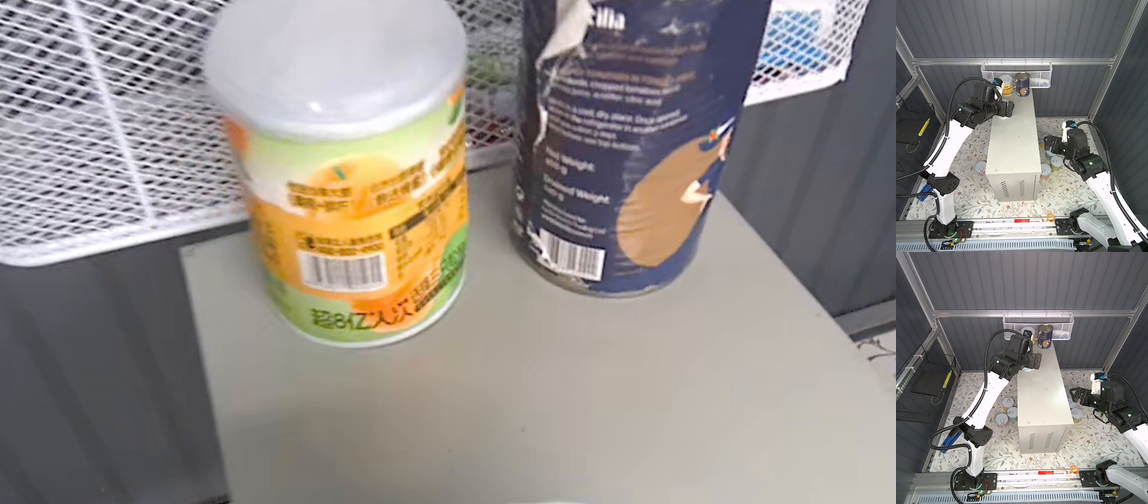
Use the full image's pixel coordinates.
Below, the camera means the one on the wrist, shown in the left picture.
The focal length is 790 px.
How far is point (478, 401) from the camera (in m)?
0.256
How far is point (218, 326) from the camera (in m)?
0.277
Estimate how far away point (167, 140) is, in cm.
28.4
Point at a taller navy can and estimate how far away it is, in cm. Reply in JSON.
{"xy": [642, 76], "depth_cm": 22.1}
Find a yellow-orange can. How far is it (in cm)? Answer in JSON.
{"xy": [344, 152], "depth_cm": 21.4}
